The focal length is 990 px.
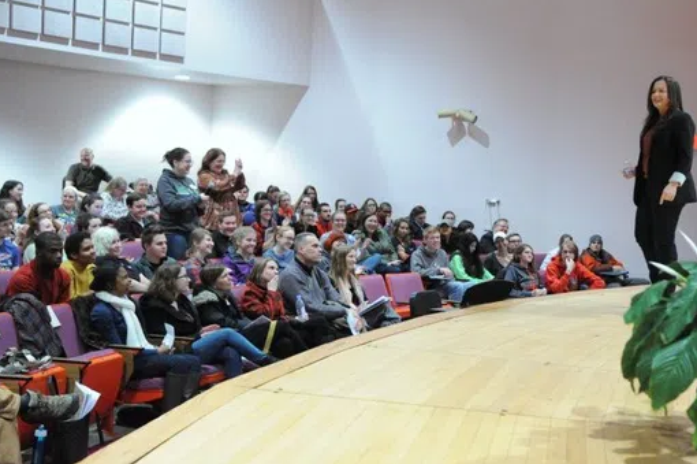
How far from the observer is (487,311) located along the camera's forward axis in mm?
5195

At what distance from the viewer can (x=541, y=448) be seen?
8.50ft

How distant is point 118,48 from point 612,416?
30.1ft

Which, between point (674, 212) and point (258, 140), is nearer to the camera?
point (674, 212)

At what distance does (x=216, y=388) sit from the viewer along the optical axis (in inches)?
123

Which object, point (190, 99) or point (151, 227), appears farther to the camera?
point (190, 99)

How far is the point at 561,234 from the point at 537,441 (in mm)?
8680

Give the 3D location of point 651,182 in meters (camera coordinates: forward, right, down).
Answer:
(4.99, 1.54, -0.25)

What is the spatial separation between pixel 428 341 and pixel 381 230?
5.28m

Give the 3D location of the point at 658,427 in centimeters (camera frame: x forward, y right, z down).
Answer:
(279, 88, 56)

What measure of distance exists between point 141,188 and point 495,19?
4.41 metres

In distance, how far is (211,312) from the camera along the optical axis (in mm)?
5444

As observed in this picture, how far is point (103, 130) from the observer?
12345 millimetres

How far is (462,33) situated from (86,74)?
14.9 feet

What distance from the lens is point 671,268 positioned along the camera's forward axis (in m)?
2.52

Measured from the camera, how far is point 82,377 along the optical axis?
4.27 m

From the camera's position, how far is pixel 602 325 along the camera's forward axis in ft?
15.6

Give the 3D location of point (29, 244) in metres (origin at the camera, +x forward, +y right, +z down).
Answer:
(6.43, -2.02, 0.08)

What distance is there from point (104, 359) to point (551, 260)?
5356 millimetres

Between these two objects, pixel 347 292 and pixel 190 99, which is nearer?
pixel 347 292

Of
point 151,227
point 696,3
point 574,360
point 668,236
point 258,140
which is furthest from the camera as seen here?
point 258,140

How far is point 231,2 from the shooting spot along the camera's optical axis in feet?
38.8

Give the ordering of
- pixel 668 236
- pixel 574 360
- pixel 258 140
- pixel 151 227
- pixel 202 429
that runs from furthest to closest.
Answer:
pixel 258 140
pixel 151 227
pixel 668 236
pixel 574 360
pixel 202 429
